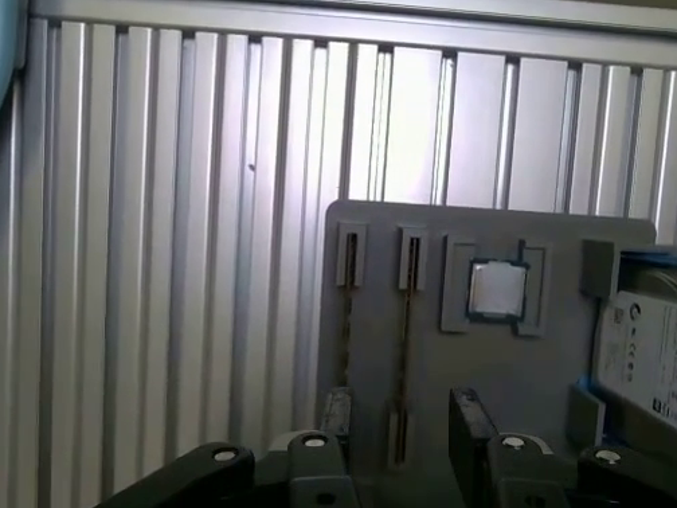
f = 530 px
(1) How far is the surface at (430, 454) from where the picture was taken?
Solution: 33.1 cm.
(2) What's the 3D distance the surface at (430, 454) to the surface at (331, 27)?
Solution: 27.1 cm.
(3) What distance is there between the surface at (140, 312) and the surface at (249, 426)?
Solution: 9.9 cm.
